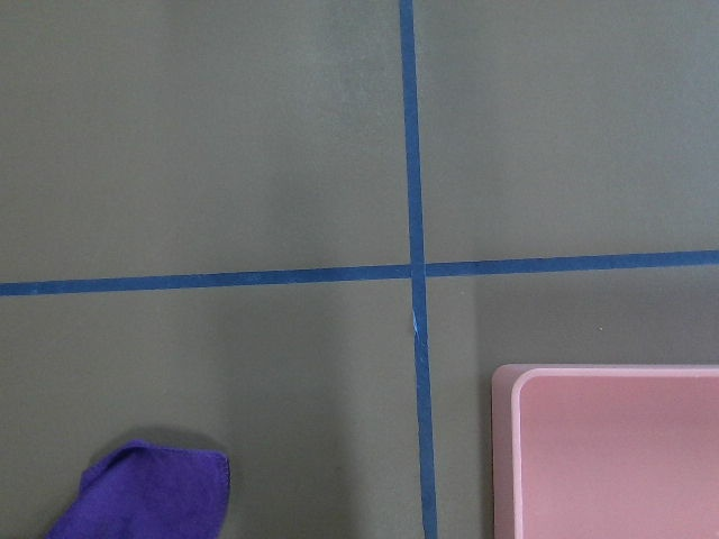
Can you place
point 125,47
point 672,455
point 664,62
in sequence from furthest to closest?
point 125,47
point 664,62
point 672,455

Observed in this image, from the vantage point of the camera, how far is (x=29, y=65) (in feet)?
1.348

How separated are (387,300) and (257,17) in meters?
0.241

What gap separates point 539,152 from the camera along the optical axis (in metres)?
0.383

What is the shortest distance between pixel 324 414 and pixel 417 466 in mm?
76

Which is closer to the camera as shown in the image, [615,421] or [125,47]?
[615,421]

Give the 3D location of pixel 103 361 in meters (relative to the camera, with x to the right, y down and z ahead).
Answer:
(-0.193, 0.070, 0.391)

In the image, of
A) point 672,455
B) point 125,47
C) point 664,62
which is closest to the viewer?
point 672,455

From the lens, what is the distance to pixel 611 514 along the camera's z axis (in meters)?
0.356

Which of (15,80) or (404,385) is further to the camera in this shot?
(15,80)

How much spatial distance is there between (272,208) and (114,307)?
141 mm

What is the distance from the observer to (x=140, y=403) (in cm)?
38.7

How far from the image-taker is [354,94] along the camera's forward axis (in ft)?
1.292

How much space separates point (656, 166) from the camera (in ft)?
1.237

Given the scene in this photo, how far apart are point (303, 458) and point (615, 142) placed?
32.4cm

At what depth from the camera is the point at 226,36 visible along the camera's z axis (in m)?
0.403

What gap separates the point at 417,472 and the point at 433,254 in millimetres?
157

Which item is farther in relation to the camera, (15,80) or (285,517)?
(15,80)

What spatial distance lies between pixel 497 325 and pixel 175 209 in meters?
0.255

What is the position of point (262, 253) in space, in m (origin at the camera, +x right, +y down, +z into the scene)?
(-0.074, -0.011, 0.389)

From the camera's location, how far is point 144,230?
39.5cm

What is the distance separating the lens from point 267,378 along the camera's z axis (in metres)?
0.383

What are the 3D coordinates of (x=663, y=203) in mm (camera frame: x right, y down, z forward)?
(219, -46, 375)
